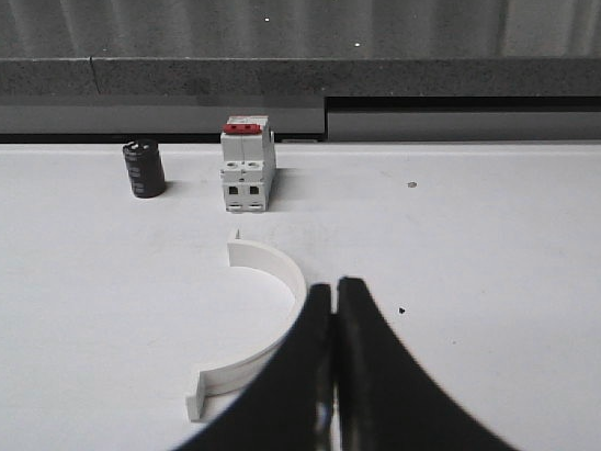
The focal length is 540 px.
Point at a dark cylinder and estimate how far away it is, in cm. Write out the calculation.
Location: (140, 154)
Opposite edges: (138, 141), (150, 197)
Apparent size = sqrt((150 - 138)^2 + (197 - 141)^2) = 57 px
True size: about 5.2 cm
Depth = focal length * true size / apparent size = 540 * 5.2 / 57 = 49.3 cm
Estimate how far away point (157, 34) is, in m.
0.609
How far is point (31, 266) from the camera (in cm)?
41.3
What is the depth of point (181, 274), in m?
0.400
